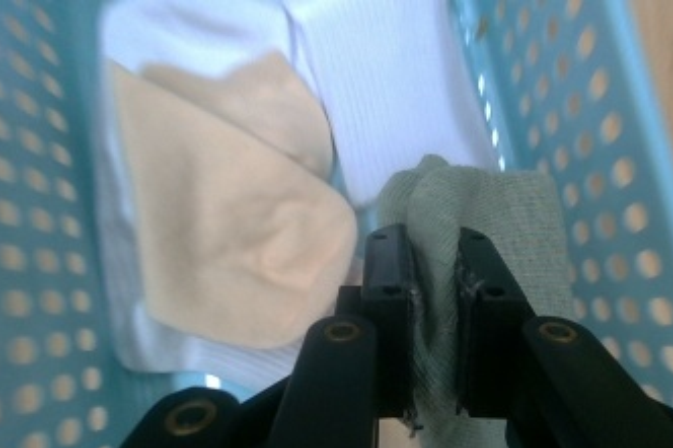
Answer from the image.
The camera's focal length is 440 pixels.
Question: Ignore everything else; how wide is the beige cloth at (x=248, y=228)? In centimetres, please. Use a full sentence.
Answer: From the image, the width of the beige cloth at (x=248, y=228) is estimated at 7.3 centimetres.

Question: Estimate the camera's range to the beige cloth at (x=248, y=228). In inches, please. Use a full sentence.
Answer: From the viewpoint of this photo, the beige cloth at (x=248, y=228) is 7.1 inches away.

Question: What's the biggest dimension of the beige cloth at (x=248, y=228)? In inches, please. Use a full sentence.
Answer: Based on the photo, the length of the beige cloth at (x=248, y=228) is estimated at 4.5 inches.

